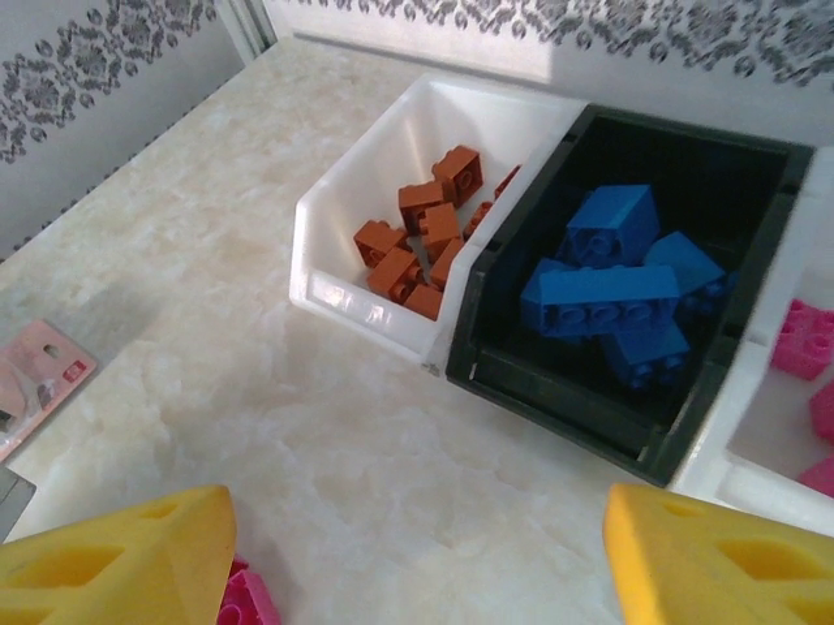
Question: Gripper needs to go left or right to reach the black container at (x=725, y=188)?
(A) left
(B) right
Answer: B

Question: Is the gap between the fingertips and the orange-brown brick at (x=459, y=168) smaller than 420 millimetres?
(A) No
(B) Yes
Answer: B

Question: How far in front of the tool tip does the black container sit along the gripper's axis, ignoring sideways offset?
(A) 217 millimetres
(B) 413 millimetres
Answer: A

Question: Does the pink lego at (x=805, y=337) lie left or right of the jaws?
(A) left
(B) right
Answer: B

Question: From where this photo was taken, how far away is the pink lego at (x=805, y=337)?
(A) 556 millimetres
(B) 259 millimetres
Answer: B

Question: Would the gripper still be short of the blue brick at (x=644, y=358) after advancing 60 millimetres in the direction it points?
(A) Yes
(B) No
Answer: A

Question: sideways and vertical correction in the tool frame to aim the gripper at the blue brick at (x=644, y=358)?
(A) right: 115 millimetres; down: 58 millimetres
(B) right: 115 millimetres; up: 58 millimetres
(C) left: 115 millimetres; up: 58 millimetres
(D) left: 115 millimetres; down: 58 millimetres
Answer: A

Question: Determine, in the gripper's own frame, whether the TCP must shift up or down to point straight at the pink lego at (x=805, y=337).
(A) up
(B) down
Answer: B

